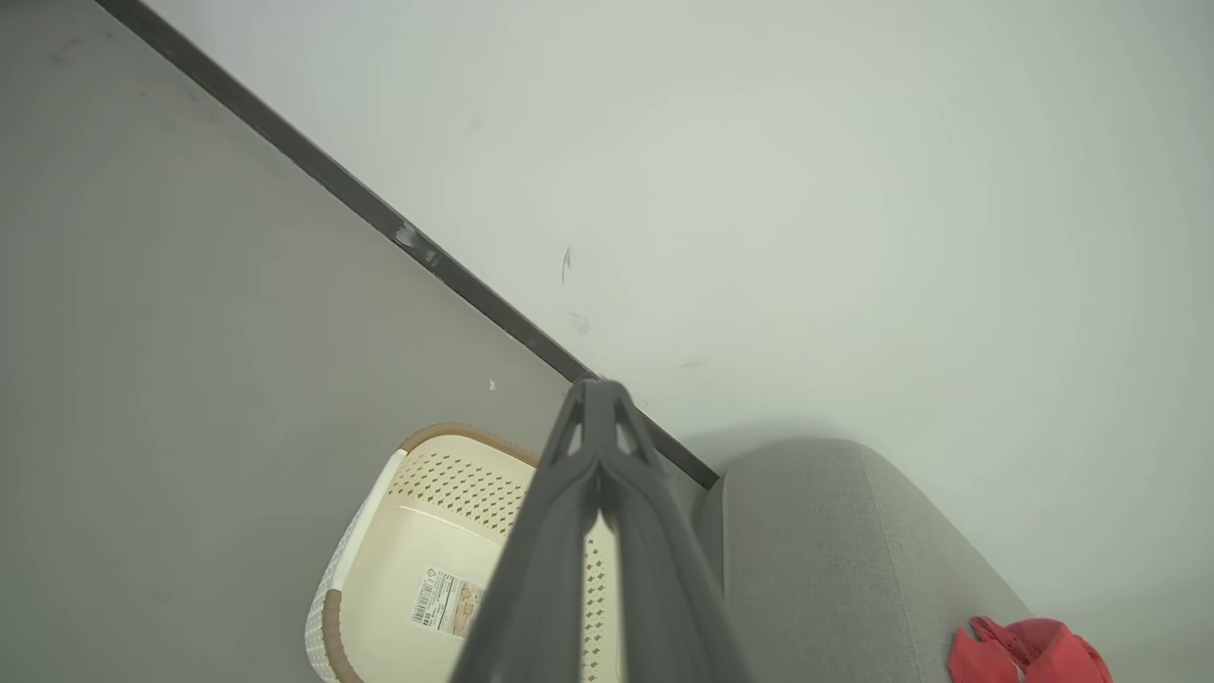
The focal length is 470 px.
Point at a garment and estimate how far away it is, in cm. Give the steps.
Position in the image: (1035, 648)
Opposite edges: (954, 649), (1094, 649)
Apparent size = 1094 - 954 = 140 px
Actual size ≈ 13.5 cm
Distance from the camera = focal length × actual size / apparent size = 470 × 13.5 / 140 = 45.3 cm
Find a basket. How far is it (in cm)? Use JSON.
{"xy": [423, 539], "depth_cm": 49.6}
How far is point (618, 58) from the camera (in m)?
0.505
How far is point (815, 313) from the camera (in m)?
0.636
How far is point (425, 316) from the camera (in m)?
0.668
